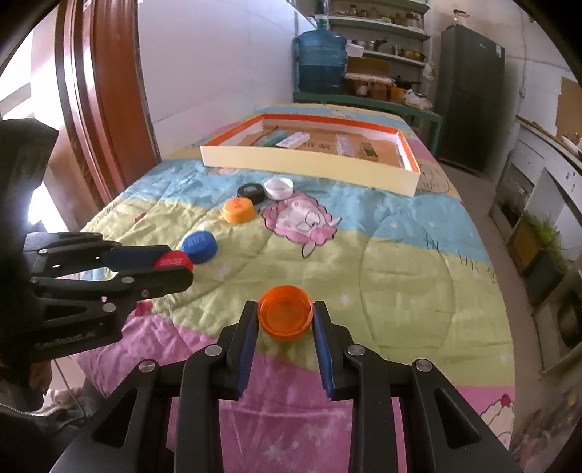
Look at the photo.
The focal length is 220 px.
### Depth to point (421, 352), please. (Unit: millimeters) Number only.
114

### Check whether the distance from the camera to point (405, 203) is below 120mm.
Nope.

### distance from camera to point (234, 130)? (Unit: millimeters) Number only.
355

